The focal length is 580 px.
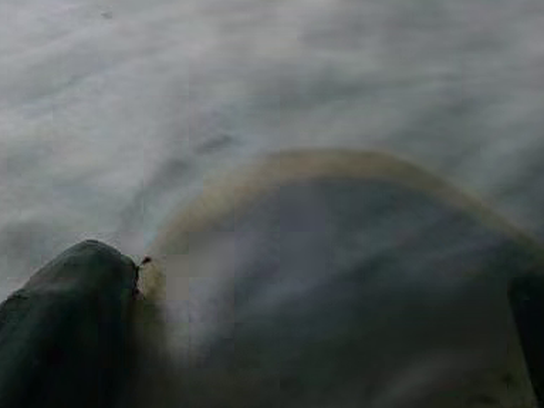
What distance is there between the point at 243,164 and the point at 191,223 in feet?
0.05

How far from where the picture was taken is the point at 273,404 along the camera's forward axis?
10.3 centimetres

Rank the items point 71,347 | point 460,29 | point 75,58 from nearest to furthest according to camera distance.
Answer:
point 71,347 < point 75,58 < point 460,29

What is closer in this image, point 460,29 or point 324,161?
point 324,161

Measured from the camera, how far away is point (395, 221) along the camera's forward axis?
0.12 m

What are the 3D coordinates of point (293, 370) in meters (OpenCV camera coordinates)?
(0.004, 0.031, 0.104)

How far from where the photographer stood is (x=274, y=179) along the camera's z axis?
4.40 inches

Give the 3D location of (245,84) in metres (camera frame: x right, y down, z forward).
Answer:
(-0.005, -0.024, 0.120)

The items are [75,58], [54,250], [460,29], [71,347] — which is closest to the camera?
[71,347]

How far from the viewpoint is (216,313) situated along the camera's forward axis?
99 mm

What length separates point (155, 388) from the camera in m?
0.09

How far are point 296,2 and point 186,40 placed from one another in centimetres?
2.8

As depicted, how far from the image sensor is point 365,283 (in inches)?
4.43

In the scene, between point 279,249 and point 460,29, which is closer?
point 279,249

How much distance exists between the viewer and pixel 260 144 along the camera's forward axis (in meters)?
0.11

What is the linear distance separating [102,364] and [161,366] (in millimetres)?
15

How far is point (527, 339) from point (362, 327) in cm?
3.1

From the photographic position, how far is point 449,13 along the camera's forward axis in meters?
0.15

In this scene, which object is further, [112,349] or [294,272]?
[294,272]

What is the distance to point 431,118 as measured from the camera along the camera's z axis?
0.422 feet

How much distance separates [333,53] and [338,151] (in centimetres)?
2.5

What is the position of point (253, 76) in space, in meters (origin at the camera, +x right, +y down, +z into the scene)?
(-0.004, -0.026, 0.121)
